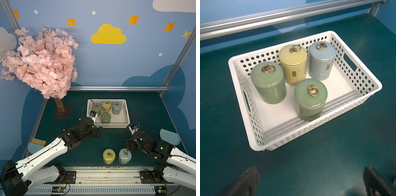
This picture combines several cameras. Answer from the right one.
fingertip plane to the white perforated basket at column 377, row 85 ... 21.9 cm.
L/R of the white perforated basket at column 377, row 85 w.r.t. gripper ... Right.
